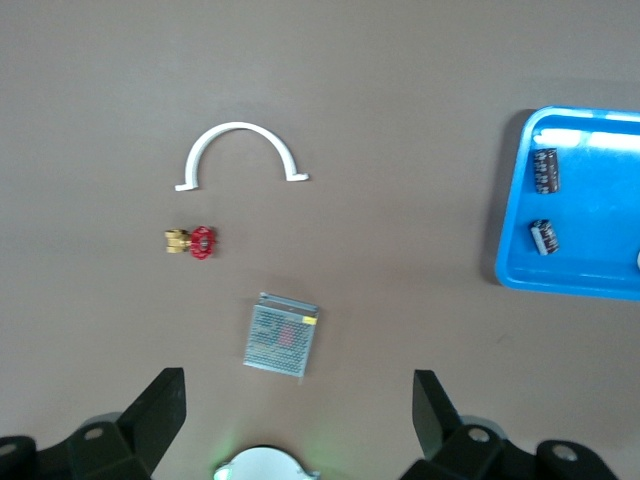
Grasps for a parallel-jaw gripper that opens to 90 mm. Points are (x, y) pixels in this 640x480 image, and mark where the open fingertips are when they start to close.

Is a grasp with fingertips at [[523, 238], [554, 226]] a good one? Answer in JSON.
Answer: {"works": true}

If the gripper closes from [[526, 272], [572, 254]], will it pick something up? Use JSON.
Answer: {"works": false, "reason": "misses"}

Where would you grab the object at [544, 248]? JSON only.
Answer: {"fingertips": [[524, 242], [555, 228]]}

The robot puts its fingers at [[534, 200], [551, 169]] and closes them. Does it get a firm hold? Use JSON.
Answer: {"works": false, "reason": "finger_hits_object"}

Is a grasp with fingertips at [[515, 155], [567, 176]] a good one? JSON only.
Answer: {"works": false, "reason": "blocked"}

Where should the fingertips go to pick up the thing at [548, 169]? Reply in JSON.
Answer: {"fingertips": [[538, 143], [548, 194]]}

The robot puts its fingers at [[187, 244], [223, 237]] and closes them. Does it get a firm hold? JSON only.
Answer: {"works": true}

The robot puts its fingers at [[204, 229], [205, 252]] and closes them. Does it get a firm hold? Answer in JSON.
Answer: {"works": false, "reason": "too_narrow"}

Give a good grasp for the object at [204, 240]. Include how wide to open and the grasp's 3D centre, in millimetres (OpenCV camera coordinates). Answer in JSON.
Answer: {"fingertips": [[184, 242], [225, 239]], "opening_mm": 67, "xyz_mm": [-187, -5, 613]}

